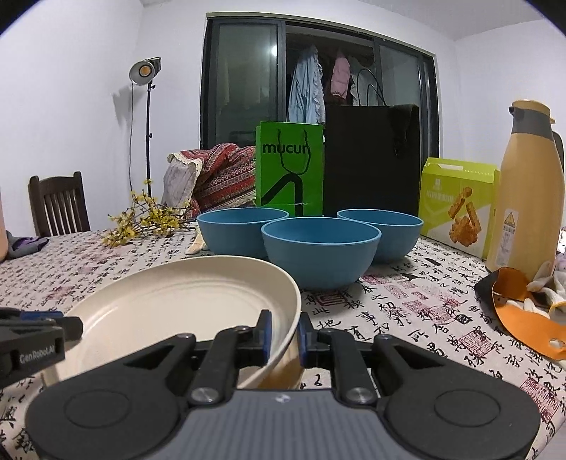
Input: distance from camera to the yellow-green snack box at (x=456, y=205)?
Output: approx. 48.5cm
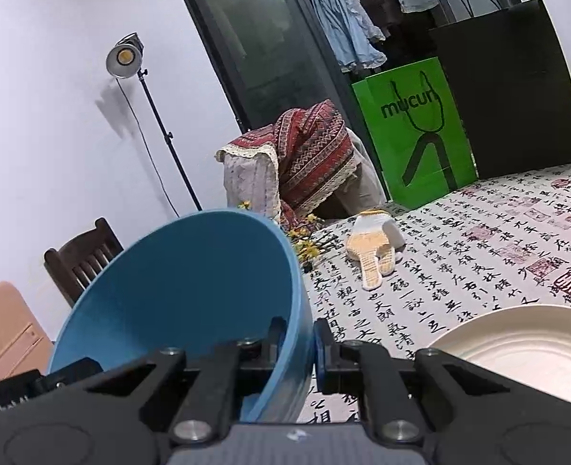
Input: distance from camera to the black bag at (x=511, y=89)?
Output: approx. 55.1cm
